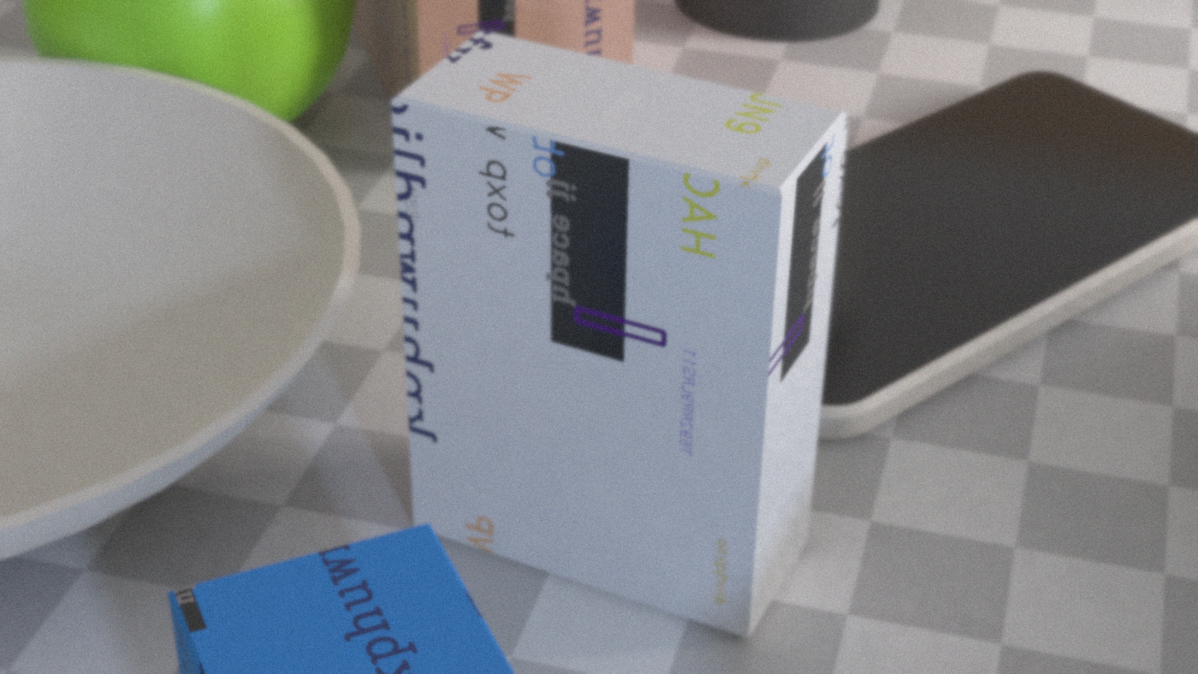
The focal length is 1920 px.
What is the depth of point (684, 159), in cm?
29.2
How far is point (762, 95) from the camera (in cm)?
31.0
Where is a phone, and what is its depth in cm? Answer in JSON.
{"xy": [993, 234], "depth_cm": 43.4}
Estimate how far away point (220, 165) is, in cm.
42.2
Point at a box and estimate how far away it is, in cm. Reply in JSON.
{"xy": [616, 320], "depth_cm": 31.1}
